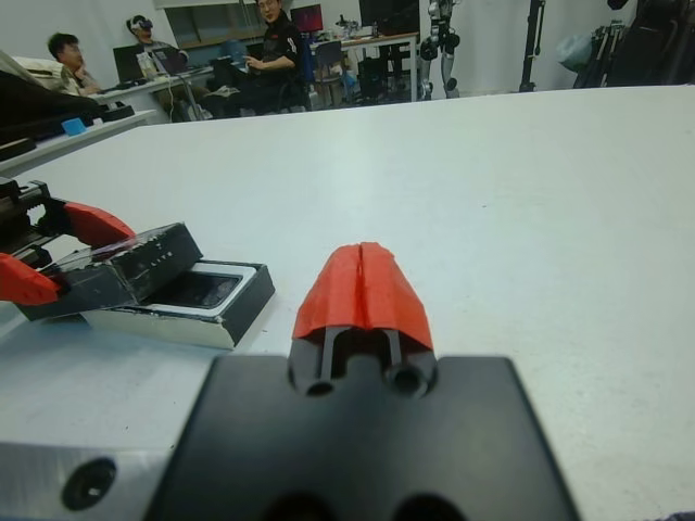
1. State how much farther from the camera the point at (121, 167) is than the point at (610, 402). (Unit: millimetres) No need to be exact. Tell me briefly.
Roughly 372mm farther from the camera.
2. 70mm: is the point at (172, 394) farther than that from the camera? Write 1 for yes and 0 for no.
1
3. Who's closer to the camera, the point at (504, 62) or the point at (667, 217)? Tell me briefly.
The point at (667, 217) is closer to the camera.
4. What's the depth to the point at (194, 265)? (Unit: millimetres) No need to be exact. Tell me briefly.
202mm.
